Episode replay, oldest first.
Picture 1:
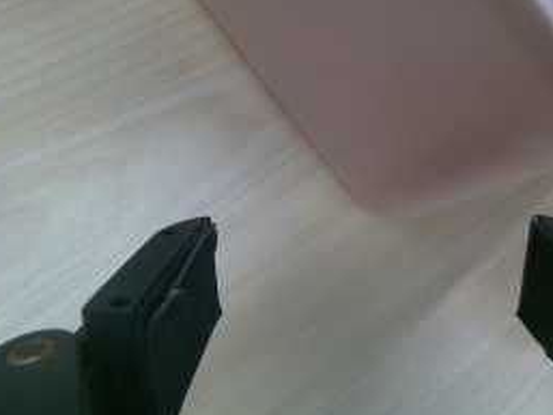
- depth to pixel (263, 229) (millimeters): 182
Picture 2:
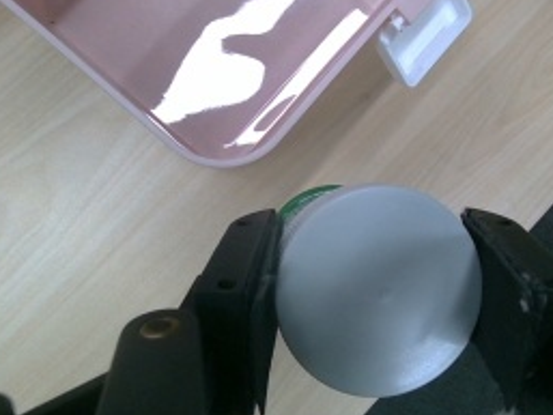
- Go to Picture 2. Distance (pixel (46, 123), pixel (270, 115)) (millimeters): 127
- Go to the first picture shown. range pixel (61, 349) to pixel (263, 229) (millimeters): 118
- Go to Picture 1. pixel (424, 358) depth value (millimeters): 183
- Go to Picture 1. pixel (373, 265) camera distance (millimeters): 186
